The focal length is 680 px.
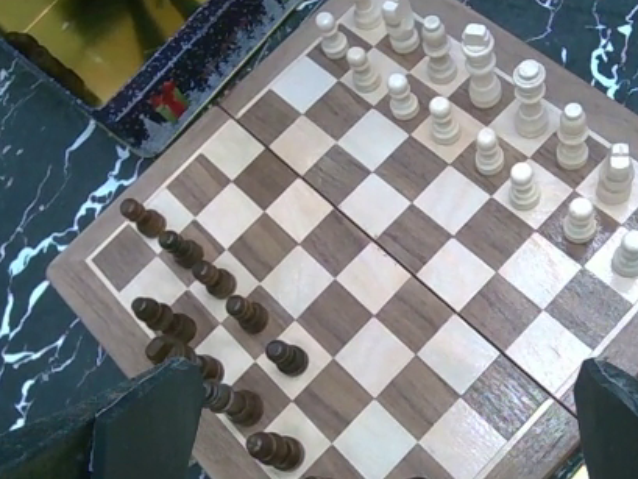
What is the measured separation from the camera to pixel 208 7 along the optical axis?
422 mm

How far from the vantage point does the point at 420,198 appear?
0.36 meters

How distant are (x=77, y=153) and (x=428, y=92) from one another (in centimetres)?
24.5

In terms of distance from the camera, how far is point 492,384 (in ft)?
1.01

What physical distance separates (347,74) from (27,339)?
0.25 meters

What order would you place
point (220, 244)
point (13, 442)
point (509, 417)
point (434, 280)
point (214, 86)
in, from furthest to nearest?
point (214, 86) > point (220, 244) > point (434, 280) > point (509, 417) > point (13, 442)

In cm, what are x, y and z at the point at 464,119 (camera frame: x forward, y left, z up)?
(37.2, -8.1, 6.6)

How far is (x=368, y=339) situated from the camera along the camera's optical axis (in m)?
0.34

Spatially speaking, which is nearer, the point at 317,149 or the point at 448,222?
the point at 448,222

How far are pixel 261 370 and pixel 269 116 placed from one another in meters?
0.15

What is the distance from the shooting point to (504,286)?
0.33 metres

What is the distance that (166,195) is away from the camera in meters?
0.41

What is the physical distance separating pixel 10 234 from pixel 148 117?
0.429ft

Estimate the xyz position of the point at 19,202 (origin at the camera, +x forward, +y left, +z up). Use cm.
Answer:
(48.6, 19.6, 2.4)

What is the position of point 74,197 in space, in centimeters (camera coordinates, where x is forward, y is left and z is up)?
(47.3, 15.7, 2.6)

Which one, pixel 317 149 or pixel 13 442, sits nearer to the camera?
pixel 13 442

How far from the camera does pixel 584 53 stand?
1.291 ft

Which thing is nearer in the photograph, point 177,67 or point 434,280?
point 434,280

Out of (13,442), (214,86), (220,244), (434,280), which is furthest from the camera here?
(214,86)

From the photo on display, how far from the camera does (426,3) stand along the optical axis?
1.356 ft

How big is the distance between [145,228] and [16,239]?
123 mm

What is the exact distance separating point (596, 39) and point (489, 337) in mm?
202

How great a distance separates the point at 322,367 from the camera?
13.41 inches
